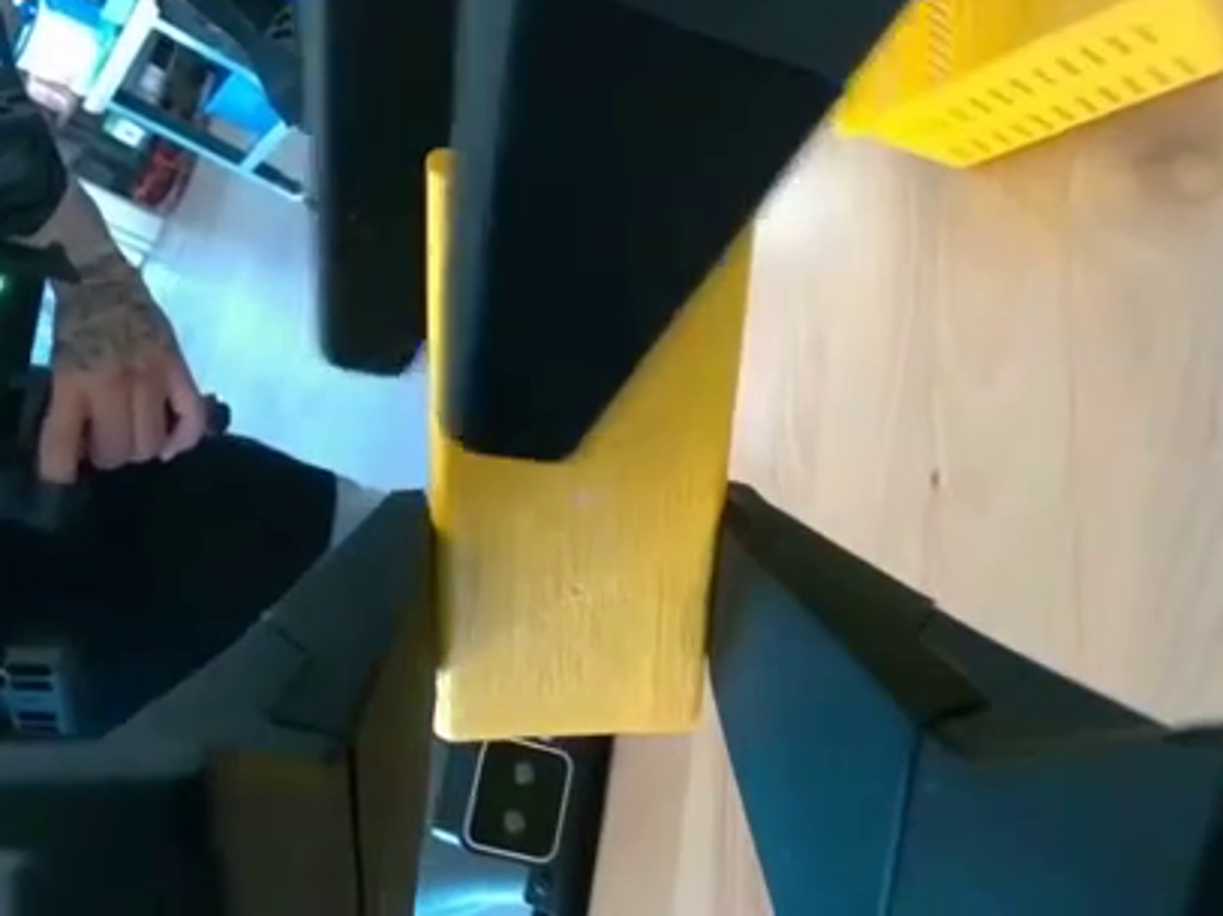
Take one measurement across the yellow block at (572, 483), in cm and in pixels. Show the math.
Physical span ≈ 2.8 cm
Edge pixels: (434, 468), (721, 500)
Apparent span = √((721 − 434)² + (500 − 468)²) = 289 px
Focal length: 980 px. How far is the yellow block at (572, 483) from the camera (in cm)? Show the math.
Depth = focal length × physical span ÷ apparent span = 980 × 2.8 ÷ 289 = 9.5 cm
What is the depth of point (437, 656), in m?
0.095
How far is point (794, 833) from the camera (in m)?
0.079
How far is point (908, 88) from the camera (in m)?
0.347
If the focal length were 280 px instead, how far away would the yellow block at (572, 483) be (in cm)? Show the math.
Depth = focal length × physical span ÷ apparent span = 280 × 2.8 ÷ 289 = 2.7 cm
